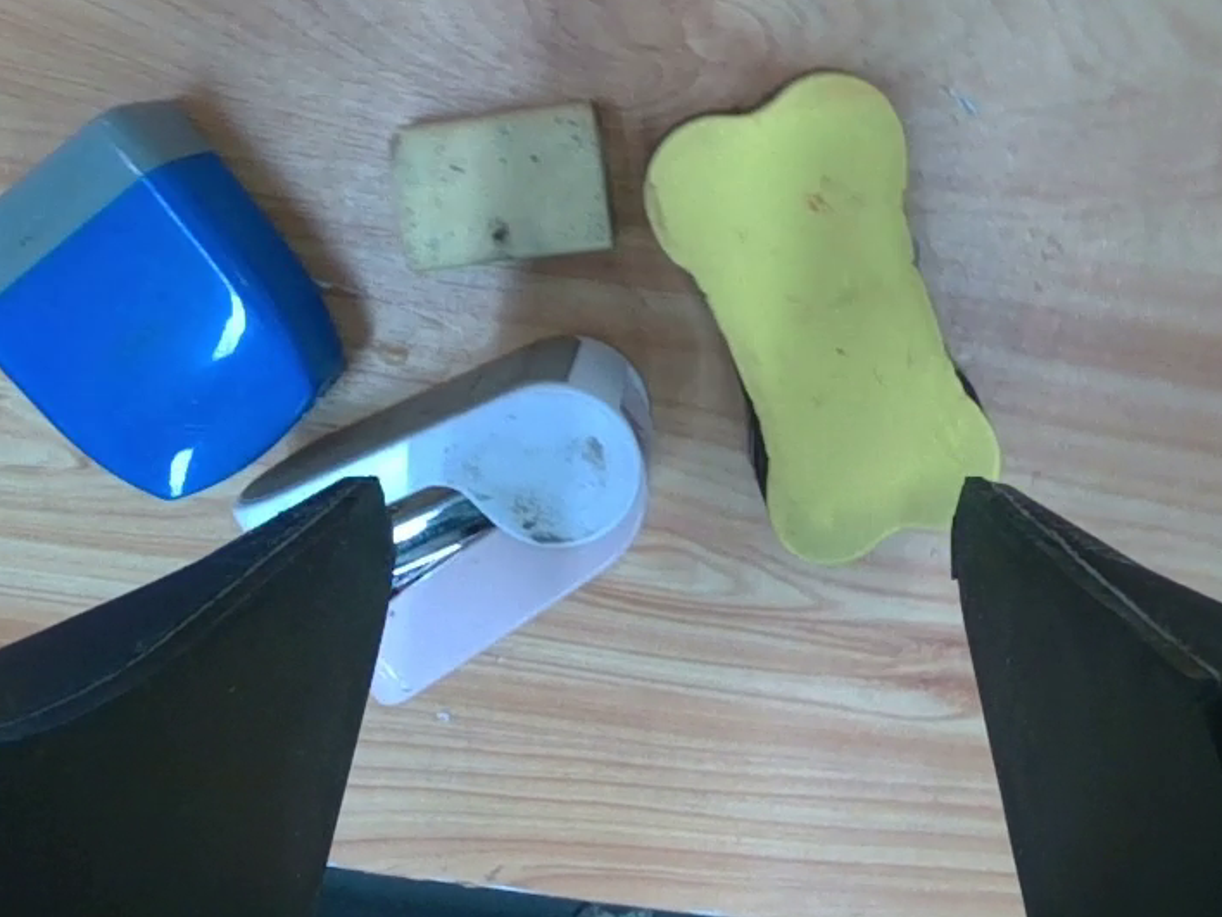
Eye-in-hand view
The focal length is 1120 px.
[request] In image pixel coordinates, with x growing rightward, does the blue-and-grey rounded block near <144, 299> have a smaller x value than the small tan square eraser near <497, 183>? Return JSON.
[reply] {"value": "yes"}
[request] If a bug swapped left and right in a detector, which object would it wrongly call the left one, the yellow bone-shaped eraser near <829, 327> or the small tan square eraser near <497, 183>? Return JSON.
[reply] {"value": "the yellow bone-shaped eraser"}
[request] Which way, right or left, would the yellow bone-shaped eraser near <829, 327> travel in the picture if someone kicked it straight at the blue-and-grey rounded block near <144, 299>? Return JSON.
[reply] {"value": "left"}
